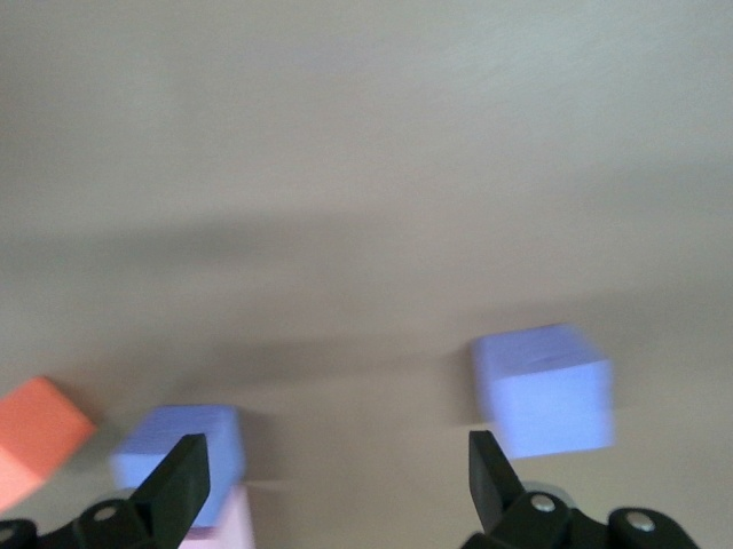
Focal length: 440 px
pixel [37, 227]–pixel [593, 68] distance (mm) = 371
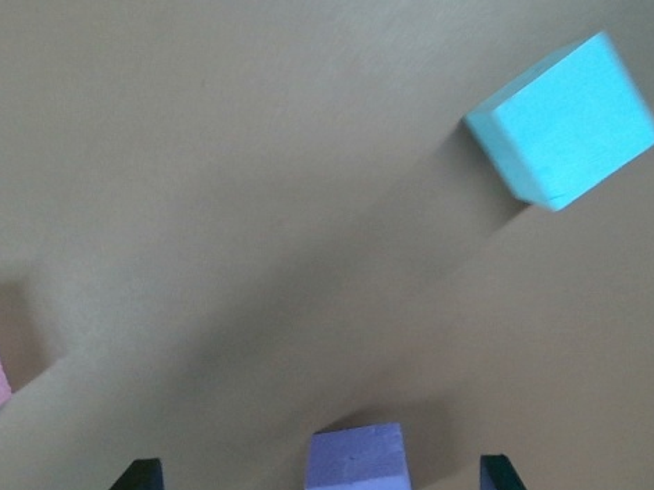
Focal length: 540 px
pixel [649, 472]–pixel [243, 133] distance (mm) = 351
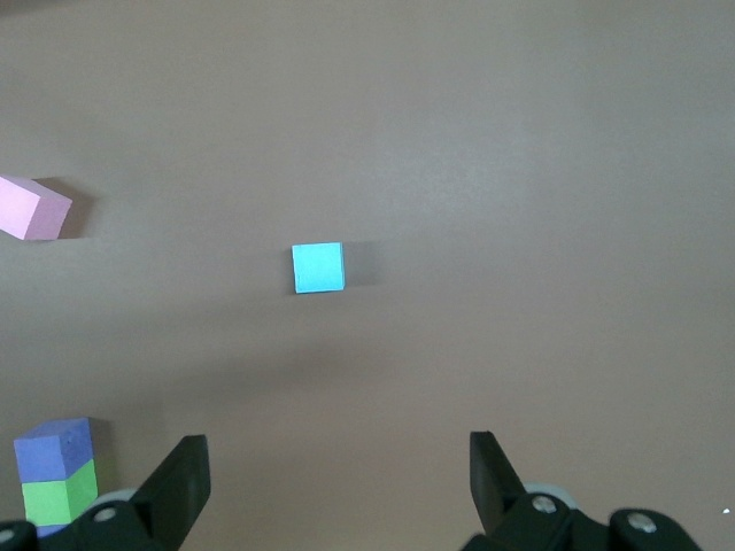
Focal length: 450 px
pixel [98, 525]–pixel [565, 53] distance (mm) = 673
